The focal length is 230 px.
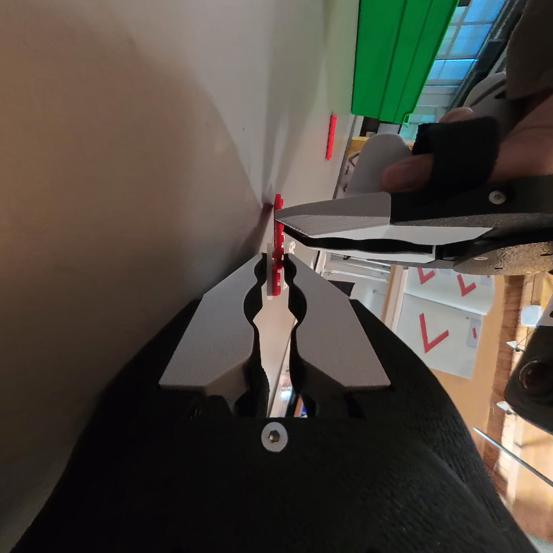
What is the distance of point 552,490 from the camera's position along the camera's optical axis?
2.37 meters

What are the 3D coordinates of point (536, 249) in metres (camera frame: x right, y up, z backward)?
(0.117, 0.012, -0.105)

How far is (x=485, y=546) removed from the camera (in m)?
0.04

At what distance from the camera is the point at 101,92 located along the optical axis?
4.9 centimetres

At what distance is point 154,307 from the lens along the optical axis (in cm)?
7.8

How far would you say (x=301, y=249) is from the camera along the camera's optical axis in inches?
11.71

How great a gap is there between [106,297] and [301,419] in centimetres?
5.8

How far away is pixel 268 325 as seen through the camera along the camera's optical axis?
22.2 cm

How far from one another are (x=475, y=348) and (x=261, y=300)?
533 millimetres

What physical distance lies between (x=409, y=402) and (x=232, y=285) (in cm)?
7.5

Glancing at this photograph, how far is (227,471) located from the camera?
0.04 metres

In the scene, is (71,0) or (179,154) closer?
(71,0)

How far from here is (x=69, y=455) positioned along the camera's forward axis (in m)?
0.06

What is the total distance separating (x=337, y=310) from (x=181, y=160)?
0.08 meters

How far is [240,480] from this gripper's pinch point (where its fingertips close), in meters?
0.12

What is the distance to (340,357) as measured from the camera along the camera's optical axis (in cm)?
7.2

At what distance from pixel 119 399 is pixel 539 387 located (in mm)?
175

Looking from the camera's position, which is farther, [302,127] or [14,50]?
[302,127]

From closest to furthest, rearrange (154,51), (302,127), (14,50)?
(14,50) → (154,51) → (302,127)

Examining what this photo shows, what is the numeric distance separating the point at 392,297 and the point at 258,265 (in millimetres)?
410

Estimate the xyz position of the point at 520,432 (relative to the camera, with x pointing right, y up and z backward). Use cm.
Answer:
(268.1, -171.5, -255.1)

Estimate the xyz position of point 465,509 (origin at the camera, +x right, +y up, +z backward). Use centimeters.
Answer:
(3.3, -4.1, -4.1)

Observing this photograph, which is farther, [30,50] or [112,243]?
[112,243]

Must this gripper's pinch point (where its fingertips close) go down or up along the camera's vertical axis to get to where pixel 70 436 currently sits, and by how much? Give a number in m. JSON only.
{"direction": "down", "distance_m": 0.055}

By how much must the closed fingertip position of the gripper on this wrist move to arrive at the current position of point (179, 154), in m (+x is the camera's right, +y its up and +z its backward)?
(-0.030, 0.025, 0.081)

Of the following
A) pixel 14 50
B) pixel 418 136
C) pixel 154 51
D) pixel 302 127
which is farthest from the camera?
pixel 302 127

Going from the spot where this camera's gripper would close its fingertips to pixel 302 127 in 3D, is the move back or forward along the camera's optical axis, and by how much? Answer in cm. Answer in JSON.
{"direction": "forward", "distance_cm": 2.9}
